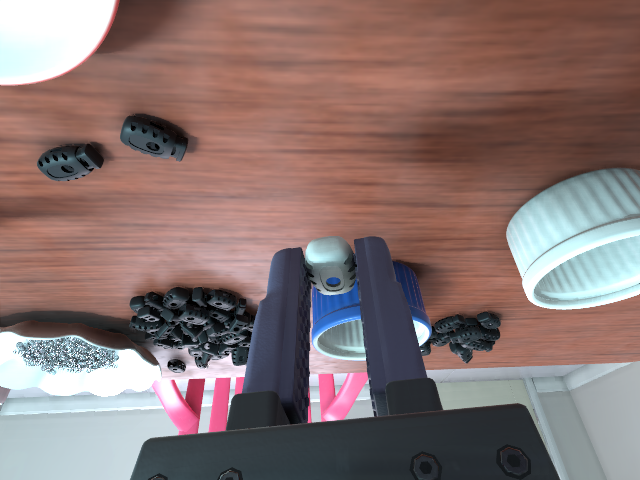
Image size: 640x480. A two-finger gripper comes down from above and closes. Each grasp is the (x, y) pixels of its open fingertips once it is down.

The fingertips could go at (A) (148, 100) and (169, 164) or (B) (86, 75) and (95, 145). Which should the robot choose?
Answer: A

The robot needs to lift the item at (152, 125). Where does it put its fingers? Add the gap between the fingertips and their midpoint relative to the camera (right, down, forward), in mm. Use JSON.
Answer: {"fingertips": [[152, 161], [161, 100]], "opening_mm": 38, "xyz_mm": [-76, -50, 175]}

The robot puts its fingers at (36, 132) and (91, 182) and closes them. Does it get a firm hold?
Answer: Yes

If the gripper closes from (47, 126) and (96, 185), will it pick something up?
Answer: Yes

